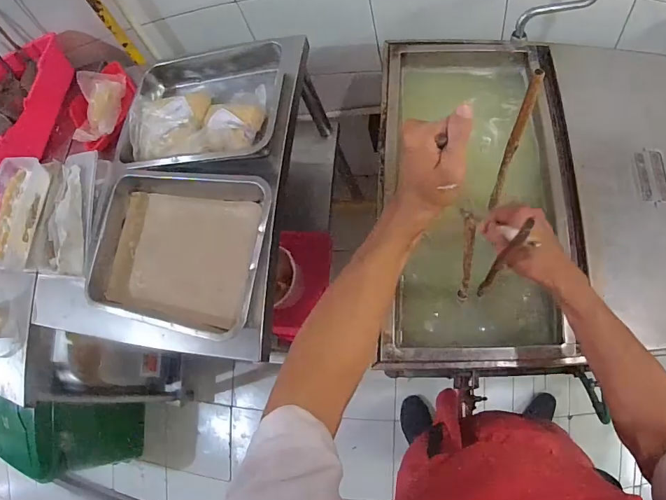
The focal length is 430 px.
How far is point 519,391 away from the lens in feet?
4.188

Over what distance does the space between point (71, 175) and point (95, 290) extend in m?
0.234

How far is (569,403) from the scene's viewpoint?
1.213m

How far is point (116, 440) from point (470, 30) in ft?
5.636

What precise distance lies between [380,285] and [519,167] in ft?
1.495

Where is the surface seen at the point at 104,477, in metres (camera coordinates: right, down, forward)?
(-1.017, 0.963, 1.469)

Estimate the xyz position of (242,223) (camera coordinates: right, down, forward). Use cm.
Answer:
(-15.7, -4.6, 73.9)

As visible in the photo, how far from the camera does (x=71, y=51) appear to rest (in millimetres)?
942

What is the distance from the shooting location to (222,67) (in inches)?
32.43

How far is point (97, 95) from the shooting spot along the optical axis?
83.0 centimetres

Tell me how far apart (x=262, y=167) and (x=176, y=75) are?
389mm

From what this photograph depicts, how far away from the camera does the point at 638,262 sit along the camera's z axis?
0.560 meters

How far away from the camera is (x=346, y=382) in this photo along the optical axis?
389 millimetres

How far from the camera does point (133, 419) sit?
1.406 metres

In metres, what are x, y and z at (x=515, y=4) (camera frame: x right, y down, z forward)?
(0.369, -0.522, 0.741)

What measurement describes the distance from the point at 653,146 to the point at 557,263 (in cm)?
39.7

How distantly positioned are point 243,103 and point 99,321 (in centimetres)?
49.2

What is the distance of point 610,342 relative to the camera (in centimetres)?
36.8
